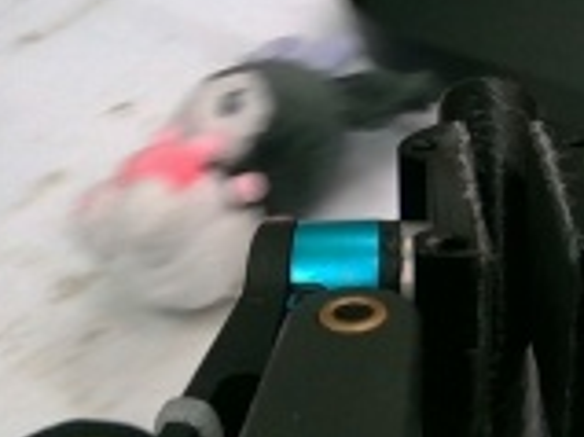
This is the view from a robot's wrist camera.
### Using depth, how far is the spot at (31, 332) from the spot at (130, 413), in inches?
That's roughly 2.5 in.

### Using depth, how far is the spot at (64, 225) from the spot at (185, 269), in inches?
That's roughly 4.1 in.

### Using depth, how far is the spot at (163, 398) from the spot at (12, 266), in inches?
That's roughly 4.3 in.

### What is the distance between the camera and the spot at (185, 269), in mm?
I'd say 262 mm.

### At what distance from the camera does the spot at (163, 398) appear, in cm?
About 26.3 cm.

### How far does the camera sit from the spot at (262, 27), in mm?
Its depth is about 424 mm.

